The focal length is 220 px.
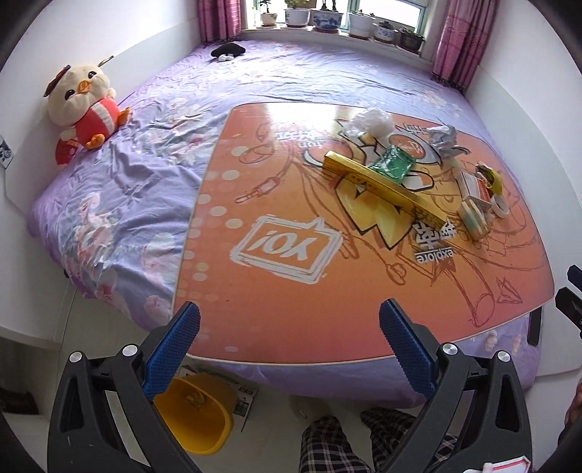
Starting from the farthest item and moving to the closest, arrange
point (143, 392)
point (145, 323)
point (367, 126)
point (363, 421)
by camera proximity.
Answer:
point (363, 421), point (145, 323), point (367, 126), point (143, 392)

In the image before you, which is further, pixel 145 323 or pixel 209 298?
pixel 145 323

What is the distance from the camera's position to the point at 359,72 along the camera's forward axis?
101.0cm

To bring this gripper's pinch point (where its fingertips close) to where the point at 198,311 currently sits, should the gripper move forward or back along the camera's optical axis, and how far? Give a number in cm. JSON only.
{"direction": "back", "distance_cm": 1.9}

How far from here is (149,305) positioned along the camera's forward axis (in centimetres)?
40.0

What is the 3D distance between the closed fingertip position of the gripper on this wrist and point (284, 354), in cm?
6.0

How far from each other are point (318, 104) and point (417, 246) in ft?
0.95

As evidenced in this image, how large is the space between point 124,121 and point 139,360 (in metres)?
1.10

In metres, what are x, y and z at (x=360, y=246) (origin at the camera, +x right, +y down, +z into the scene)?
(0.066, 0.006, 0.203)

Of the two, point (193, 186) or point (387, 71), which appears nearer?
point (193, 186)

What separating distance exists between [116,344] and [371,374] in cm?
112.8

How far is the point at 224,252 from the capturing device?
0.20m

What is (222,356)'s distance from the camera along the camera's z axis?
15.4 centimetres

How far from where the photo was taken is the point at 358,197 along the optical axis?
0.23 metres

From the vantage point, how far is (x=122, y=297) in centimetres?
41.8

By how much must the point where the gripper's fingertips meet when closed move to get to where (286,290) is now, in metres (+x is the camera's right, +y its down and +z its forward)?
(-0.003, 0.007, 0.052)

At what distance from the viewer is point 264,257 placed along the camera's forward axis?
197 mm

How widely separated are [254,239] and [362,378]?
1.110 feet

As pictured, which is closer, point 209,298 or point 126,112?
point 209,298

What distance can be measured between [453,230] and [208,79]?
4.223 ft

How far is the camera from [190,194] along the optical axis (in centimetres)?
54.4

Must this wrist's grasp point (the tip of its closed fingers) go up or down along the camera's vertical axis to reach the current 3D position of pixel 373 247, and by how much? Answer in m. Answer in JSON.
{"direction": "up", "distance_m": 0.027}

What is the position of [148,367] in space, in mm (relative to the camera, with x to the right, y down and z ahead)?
(-52, 47, 60)

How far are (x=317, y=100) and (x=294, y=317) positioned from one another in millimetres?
908

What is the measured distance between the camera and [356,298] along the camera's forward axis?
17.9 cm

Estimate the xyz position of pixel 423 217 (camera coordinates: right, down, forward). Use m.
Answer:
(0.147, -0.025, 0.213)

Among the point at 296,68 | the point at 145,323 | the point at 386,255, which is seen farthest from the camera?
the point at 296,68
